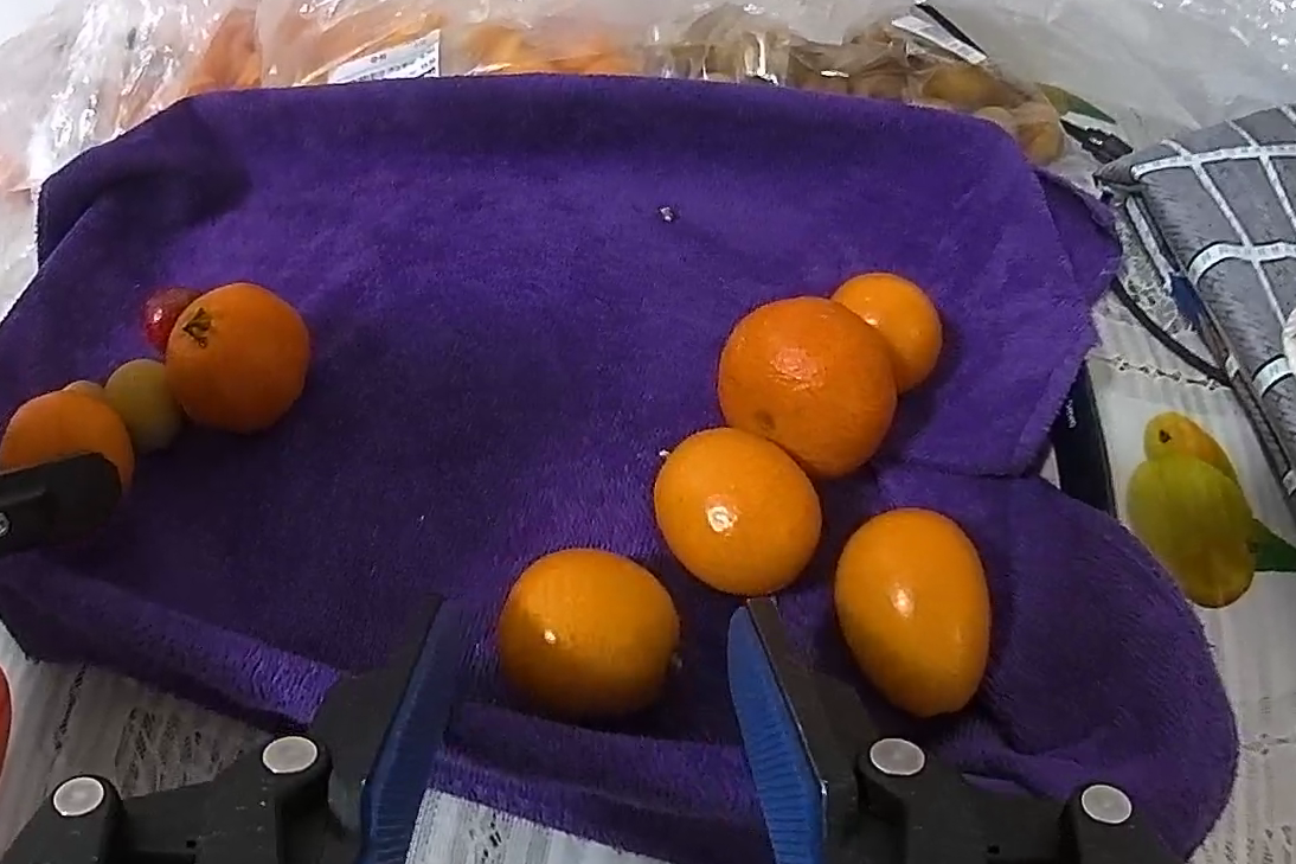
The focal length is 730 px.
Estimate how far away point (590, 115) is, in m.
0.23
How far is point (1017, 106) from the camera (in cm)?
23.1
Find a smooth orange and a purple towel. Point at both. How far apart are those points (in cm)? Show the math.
Smooth orange: pixel (804, 376), depth ~ 14.6 cm
Purple towel: pixel (521, 274), depth ~ 22.0 cm
Difference across the image ~ 7.5 cm
Depth difference = 22.0 - 14.6 = 7.4 cm
Straight-line distance = sqrt(difference across the image**2 + depth difference**2) = sqrt(7.5**2 + 7.4**2) = 10.5 cm
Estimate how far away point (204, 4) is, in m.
0.27
